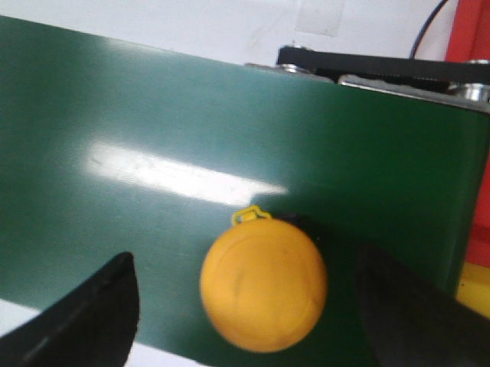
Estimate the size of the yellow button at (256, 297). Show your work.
Actual span: about 4.8 cm
Edge pixels: (232, 344), (295, 225)
Span in the image = sqrt((295 - 232)^2 + (344 - 225)^2) = 135 px
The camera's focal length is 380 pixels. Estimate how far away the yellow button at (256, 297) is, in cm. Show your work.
Depth = focal length * actual span / span in the image = 380 * 4.8 / 135 = 13.5 cm
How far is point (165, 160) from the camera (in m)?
0.20
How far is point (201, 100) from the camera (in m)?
0.20
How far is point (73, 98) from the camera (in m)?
0.21
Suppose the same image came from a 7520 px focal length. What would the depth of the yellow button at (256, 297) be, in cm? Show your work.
Depth = focal length * actual span / span in the image = 7520 * 4.8 / 135 = 267.4 cm
